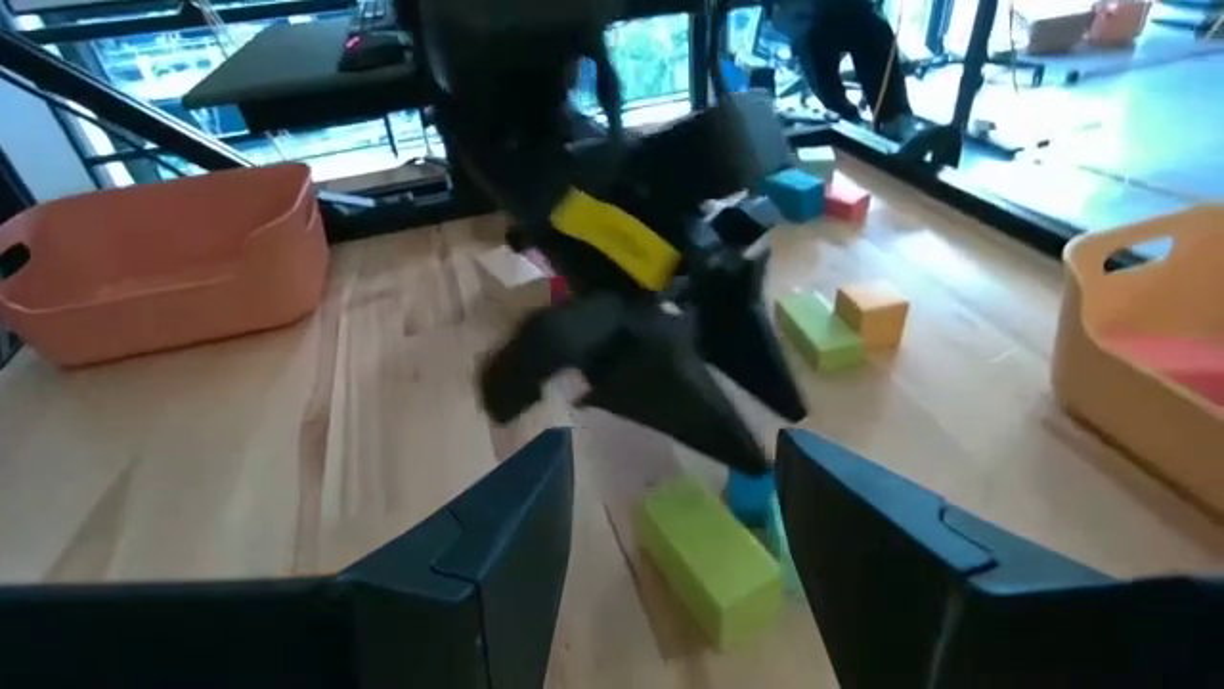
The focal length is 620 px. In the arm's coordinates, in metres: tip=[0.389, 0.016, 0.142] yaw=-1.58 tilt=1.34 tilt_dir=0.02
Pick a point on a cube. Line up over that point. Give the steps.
Cube: pixel (873, 307)
Where the gripper would land: below the picture
Offset right in the picture ≈ 0.119 m
Offset up in the picture ≈ 0.227 m
Picture right, in the arm's axes = (cos(yaw), sin(yaw)) = (cos(-1.58), sin(-1.58)) = (-0.009, -1.000)
Picture up, in the arm's axes = (-sin(yaw), cos(yaw)) = (1.000, -0.009)
Move = offset right × picture right + offset up × picture up = 0.119 × (-0.009, -1.000) + 0.227 × (1.000, -0.009) = (0.226, -0.121) m
Goal = tip + move = (0.389, 0.016) + (0.226, -0.121) = (0.615, -0.105) m
Distance to move = √(0.226² + (-0.121)²) = 0.256 m
Already lined up (within 0.02 m)? 0.256 ≥ 0.02, so no
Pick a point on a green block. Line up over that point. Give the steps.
Green block: pixel (720, 571)
Where the gripper would land: below the picture
Offset right in the picture ≈ 0.011 m
Offset up in the picture ≈ 0.061 m
Picture right, in the arm's axes = (cos(yaw), sin(yaw)) = (cos(-1.58), sin(-1.58)) = (-0.009, -1.000)
Picture up, in the arm's axes = (-sin(yaw), cos(yaw)) = (1.000, -0.009)
Move = offset right × picture right + offset up × picture up = 0.011 × (-0.009, -1.000) + 0.061 × (1.000, -0.009) = (0.061, -0.012) m
Goal = tip + move = (0.389, 0.016) + (0.061, -0.012) = (0.450, 0.004) m
Distance to move = √(0.061² + (-0.012)²) = 0.062 m
Already lined up (within 0.02 m)? 0.062 ≥ 0.02, so no
